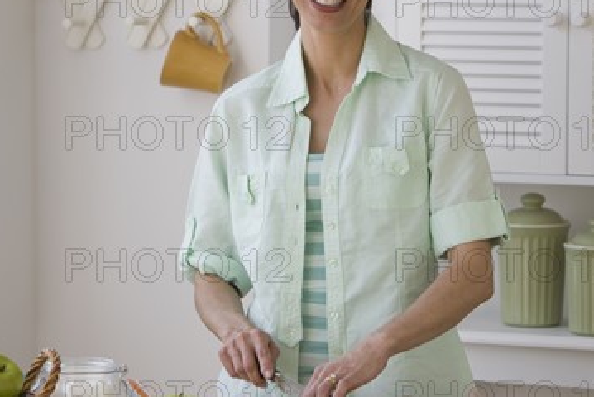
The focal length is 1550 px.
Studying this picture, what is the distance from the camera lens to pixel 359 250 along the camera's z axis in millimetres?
2563

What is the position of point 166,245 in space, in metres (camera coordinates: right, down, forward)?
(-0.36, 0.13, 4.24)

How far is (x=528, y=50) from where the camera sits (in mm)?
3789

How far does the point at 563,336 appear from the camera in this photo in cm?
379

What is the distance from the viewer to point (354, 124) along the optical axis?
2584 mm

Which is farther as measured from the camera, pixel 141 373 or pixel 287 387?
pixel 141 373

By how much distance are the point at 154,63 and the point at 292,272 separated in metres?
1.72

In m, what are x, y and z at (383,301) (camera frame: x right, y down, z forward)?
(0.14, 0.17, 2.57)

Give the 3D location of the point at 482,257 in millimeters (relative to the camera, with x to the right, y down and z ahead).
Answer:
(295, 94, 2480)

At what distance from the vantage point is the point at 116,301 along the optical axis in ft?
14.0

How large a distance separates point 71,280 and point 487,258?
2.04 m

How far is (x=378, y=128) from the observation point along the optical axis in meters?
2.57

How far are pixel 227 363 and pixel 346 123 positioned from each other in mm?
453

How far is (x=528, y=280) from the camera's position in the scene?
385 centimetres

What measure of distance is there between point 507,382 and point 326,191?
1.36 m

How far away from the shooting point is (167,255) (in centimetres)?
424

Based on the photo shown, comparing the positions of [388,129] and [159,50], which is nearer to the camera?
[388,129]

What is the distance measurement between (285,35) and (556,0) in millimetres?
761

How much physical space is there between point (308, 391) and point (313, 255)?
14.6 inches

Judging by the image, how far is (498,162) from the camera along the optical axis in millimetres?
3787

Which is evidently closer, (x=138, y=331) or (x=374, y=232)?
(x=374, y=232)
